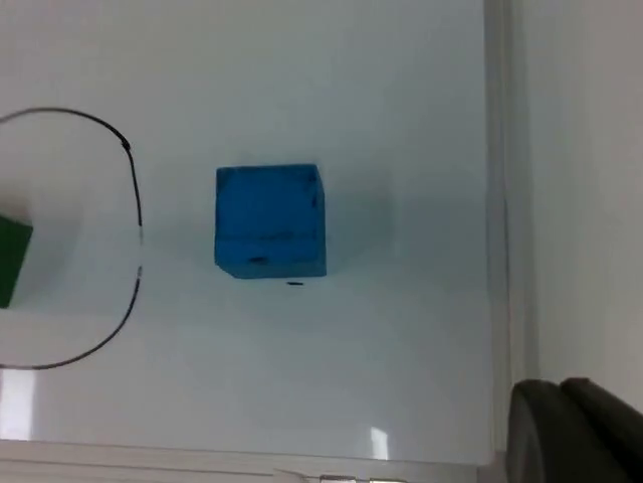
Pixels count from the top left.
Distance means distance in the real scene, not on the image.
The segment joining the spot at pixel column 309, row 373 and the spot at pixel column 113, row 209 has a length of 14.7cm.
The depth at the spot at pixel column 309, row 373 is 31.7cm.
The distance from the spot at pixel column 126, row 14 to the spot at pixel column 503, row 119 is 24.0cm.
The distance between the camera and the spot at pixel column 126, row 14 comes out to 38.7cm.
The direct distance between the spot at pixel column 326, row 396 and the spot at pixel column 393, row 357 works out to 4.0cm.
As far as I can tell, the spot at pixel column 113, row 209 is 35.2cm from the camera.
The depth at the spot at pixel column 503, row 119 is 34.2cm.
